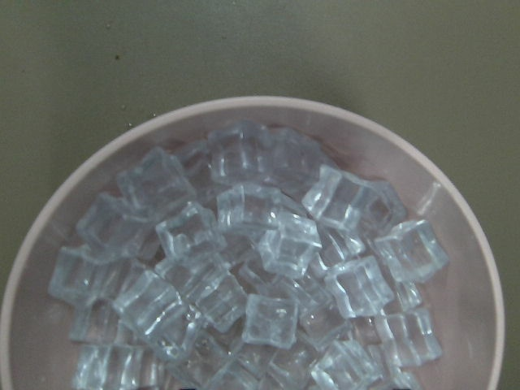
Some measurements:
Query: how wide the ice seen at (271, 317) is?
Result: Probably around 2.6 centimeters.
